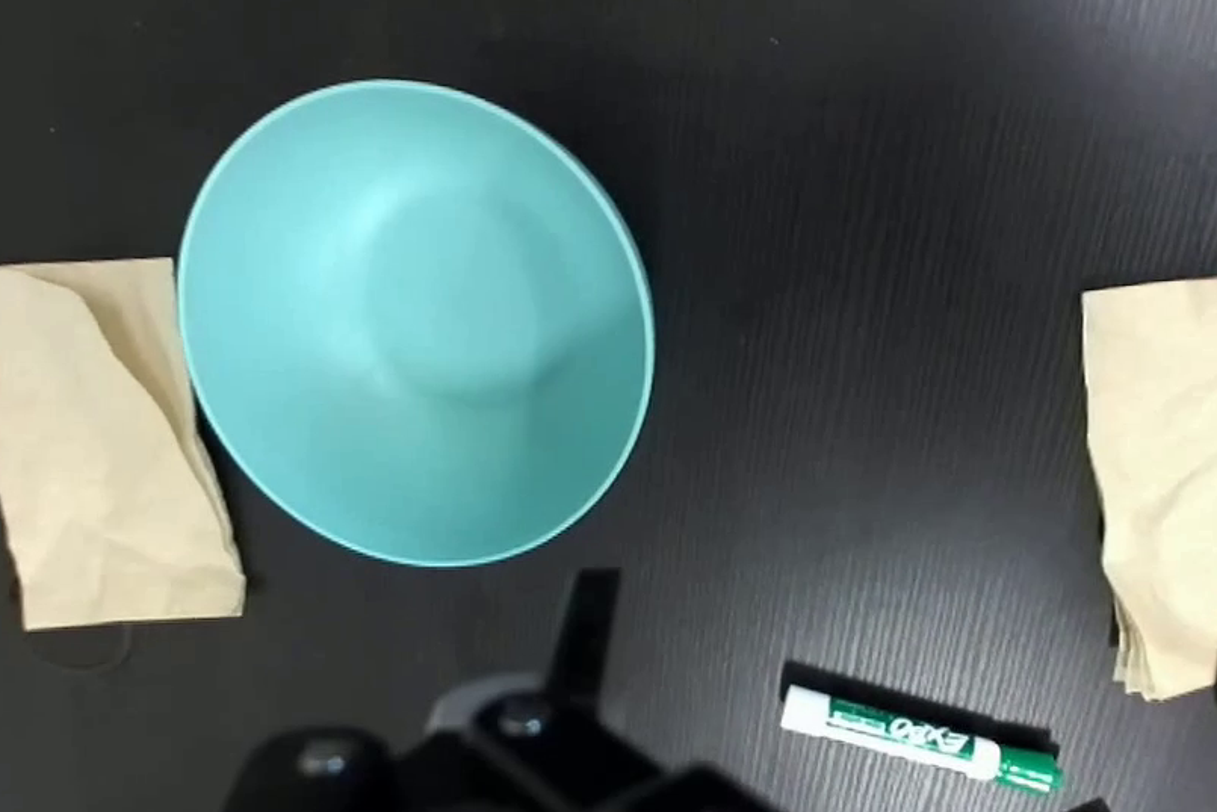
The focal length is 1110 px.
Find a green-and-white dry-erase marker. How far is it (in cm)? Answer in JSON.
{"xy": [820, 714], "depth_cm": 47.6}
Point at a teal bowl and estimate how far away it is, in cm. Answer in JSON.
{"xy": [418, 328], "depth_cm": 46.1}
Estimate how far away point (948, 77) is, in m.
0.40
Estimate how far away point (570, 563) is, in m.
0.48
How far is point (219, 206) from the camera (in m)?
0.41
